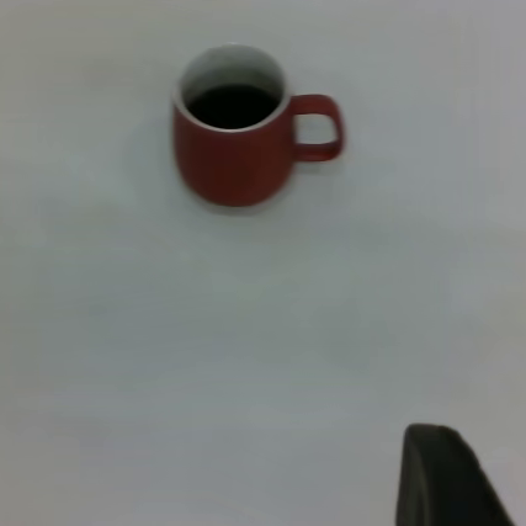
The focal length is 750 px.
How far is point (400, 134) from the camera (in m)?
0.591
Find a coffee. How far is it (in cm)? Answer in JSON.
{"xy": [234, 104], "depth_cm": 54.7}
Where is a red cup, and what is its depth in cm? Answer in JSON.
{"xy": [238, 141], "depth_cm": 48.5}
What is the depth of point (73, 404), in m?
0.490
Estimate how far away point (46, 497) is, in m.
0.462
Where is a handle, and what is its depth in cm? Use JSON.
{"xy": [320, 129], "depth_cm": 59.4}
